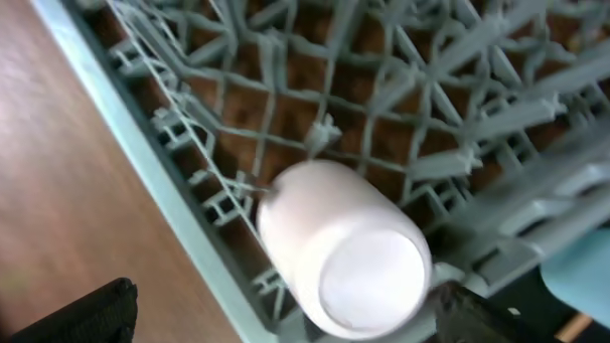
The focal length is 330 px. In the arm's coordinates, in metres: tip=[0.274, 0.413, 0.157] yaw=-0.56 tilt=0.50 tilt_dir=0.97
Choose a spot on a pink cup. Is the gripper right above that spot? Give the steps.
Pink cup: at (343, 260)
Spot straight below the gripper: (280, 236)
Error right in the image: about 0.025 m
Error up in the image: about 0.004 m
Image right, in the arm's axes = (cos(yaw), sin(yaw)) = (cos(-0.56), sin(-0.56)) = (0.847, -0.531)
Image up, in the arm's axes = (-sin(yaw), cos(yaw)) = (0.531, 0.847)
Move = error right * image right + error up * image up = 0.025 * (0.847, -0.531) + 0.004 * (0.531, 0.847) = (0.023, -0.010) m
New position = tip + move = (0.274, 0.413) + (0.023, -0.010) = (0.297, 0.403) m
Length of the move = sqrt(0.023^2 + (-0.010)^2) = 0.025 m
Lined up (within 0.02 m)? 0.025 >= 0.02, so no
